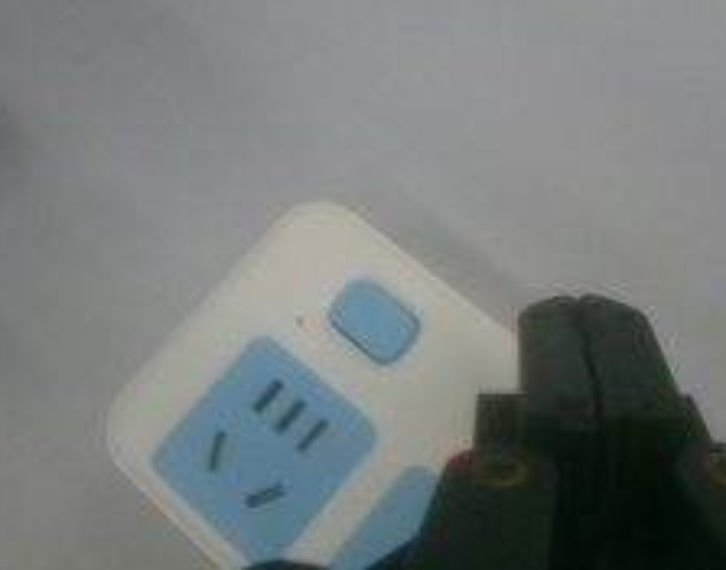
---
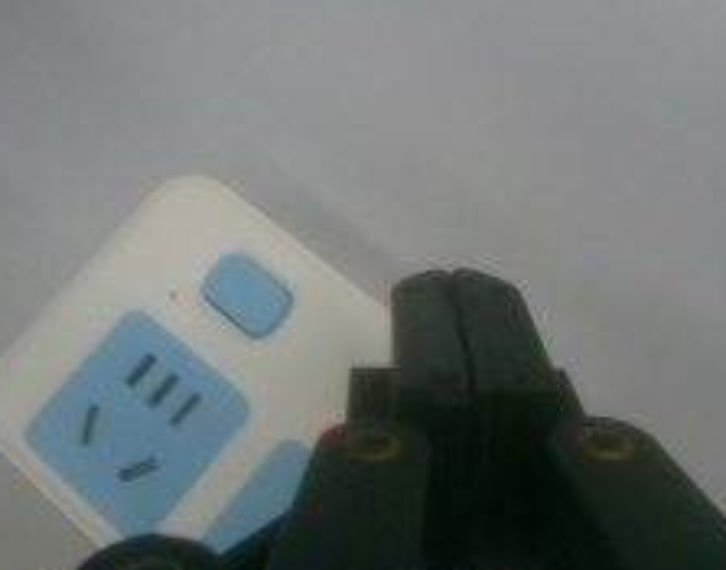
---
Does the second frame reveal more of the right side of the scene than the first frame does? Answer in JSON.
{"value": "yes"}
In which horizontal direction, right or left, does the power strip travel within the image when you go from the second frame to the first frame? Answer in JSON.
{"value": "right"}
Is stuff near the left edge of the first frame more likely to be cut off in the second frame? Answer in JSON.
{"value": "yes"}
